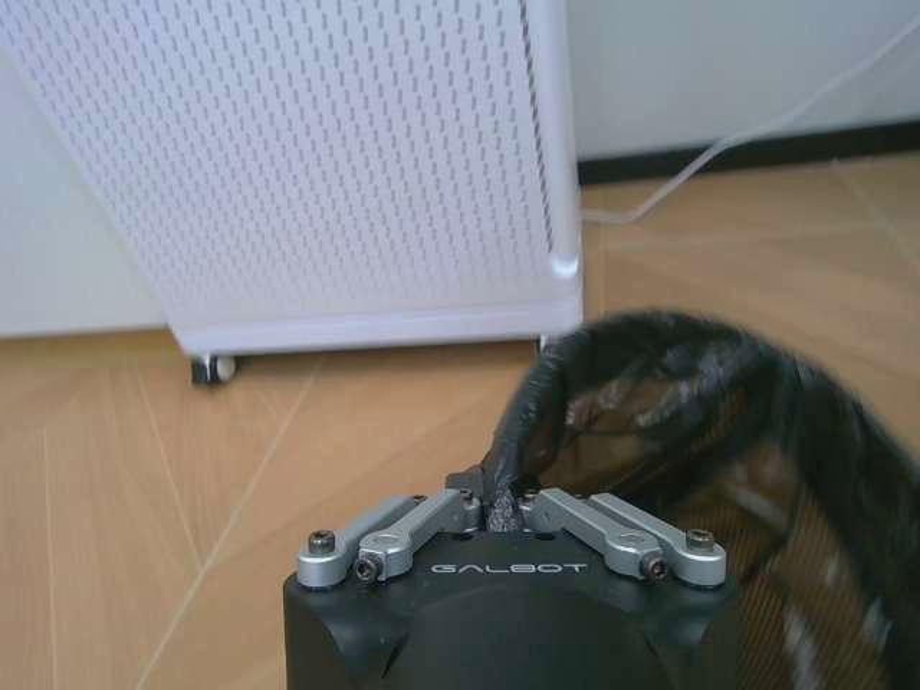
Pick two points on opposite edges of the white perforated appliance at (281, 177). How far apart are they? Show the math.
Real size ≈ 54.5 cm
Edge pixels: (86, 177), (574, 177)
Size in the image = 574 - 86 = 488 px
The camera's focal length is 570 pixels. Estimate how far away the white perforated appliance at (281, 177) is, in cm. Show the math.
Depth = focal length · real size / size in the image = 570 · 54.5 / 488 = 63.7 cm
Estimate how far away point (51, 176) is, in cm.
69.8
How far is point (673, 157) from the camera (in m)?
1.03
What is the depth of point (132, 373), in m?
0.90
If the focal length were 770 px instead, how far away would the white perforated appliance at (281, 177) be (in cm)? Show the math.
Depth = focal length · real size / size in the image = 770 · 54.5 / 488 = 86.0 cm
